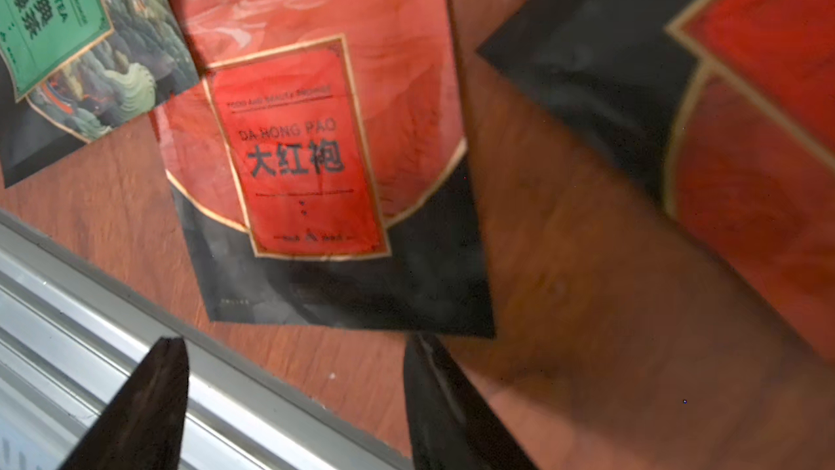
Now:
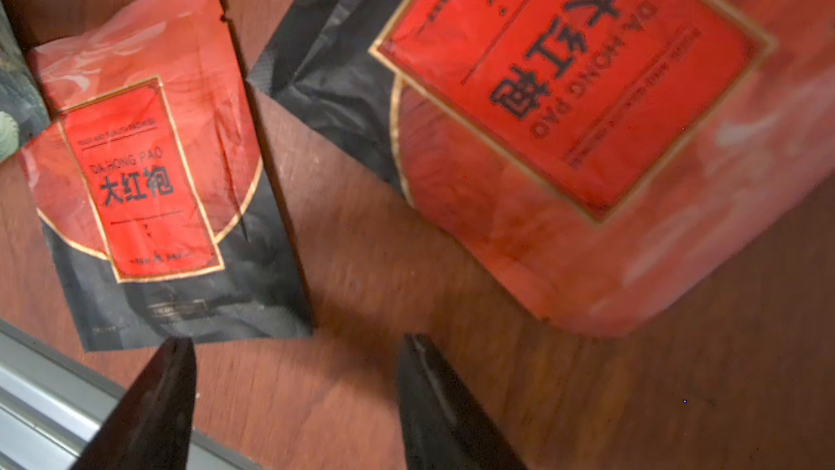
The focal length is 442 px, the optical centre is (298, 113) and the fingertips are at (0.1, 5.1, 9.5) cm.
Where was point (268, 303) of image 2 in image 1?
[440, 298]
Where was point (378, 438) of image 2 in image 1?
[550, 444]
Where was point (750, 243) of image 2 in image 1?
out of view
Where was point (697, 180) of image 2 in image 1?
out of view
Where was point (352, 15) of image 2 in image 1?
out of view
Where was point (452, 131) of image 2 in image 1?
[769, 137]
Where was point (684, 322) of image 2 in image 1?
out of view
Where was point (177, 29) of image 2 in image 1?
out of view
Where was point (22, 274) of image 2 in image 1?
[136, 233]
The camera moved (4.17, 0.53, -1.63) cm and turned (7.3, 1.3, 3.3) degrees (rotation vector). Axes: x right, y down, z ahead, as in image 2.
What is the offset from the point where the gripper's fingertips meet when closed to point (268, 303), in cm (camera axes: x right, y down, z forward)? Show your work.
In image 1: (440, 298)
Lens distortion: small
Without the rotation = (440, 298) rotated by (-7.3, -1.3, -3.3) degrees = (450, 358)
Disparity in x = 450 - 268 = 182 px
Pixels from centre = 450 - 298 = 152 px
Depth = (focal length · move right - pixels from centre · move ahead) / disparity = (442 · 4.17 - 152 · (-1.63)) / 182 = (1843.14 - (-247.76)) / 182 = 2090.9 / 182 = 11.5 cm
Right of the camera ≈ -0.8 cm
Down from the camera ≈ 4.6 cm
Offset = (right, down, depth) - fingertips = (-0.8, 4.6, 11.5) - (0.1, 5.1, 9.5) = (-0.9, -0.5, 2.0) cm
Between the fingers? no
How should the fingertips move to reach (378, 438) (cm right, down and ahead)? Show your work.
In image 1: (550, 444)
Lens distortion: small
Without the rotation = (550, 444) rotated by (-7.3, -1.3, -3.3) degrees = (586, 519)
Disparity in x = 586 - 378 = 208 px
Pixels from centre = 586 - 298 = 288 px
Depth = (focal length · move right - pixels from centre · move ahead) / disparity = (442 · 4.17 - 288 · (-1.63)) / 208 = (1843.14 - (-469.44)) / 208 = 2312.58 / 208 = 11.1 cm
Right of the camera ≈ 2.0 cm
Down from the camera ≈ 7.6 cm
Offset = (right, down, depth) - fingertips = (2.0, 7.6, 11.1) - (0.1, 5.1, 9.5) = (1.9, 2.5, 1.6) cm
Between the fingers? no
